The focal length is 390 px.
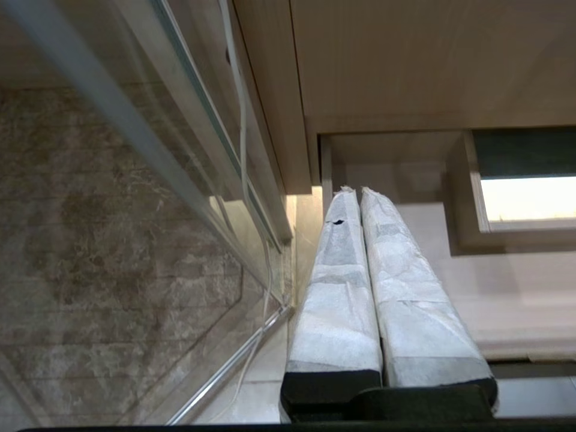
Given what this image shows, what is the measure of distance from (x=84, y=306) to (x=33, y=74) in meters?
0.71

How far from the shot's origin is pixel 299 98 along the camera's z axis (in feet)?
1.80

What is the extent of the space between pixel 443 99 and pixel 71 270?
95.3cm

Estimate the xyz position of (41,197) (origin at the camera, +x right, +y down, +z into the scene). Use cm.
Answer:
(-67.0, -4.9, 111.6)

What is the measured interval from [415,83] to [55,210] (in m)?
1.00

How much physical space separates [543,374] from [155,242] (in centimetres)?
91.0

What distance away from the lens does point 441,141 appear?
72.3cm

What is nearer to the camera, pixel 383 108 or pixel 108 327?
pixel 383 108

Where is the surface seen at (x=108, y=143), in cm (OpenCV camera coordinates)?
(-50.9, -20.5, 115.6)

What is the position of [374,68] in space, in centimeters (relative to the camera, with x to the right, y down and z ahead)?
(10.9, -18.8, 49.2)

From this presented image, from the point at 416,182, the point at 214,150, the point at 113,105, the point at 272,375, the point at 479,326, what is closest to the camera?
the point at 113,105

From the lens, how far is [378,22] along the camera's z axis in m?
0.42

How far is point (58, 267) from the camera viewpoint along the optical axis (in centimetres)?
103.0

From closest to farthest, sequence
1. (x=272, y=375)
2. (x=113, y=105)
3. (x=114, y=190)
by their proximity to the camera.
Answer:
(x=113, y=105)
(x=272, y=375)
(x=114, y=190)

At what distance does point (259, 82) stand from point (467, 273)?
0.51 m

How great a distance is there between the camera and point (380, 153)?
773 mm

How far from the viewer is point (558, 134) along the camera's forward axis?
83.2cm

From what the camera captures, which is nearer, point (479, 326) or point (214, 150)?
point (214, 150)

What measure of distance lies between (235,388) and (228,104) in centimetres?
69.1

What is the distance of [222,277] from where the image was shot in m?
0.99

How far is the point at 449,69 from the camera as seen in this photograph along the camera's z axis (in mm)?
489

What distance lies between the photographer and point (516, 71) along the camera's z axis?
1.607 ft

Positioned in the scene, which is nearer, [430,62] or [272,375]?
[430,62]
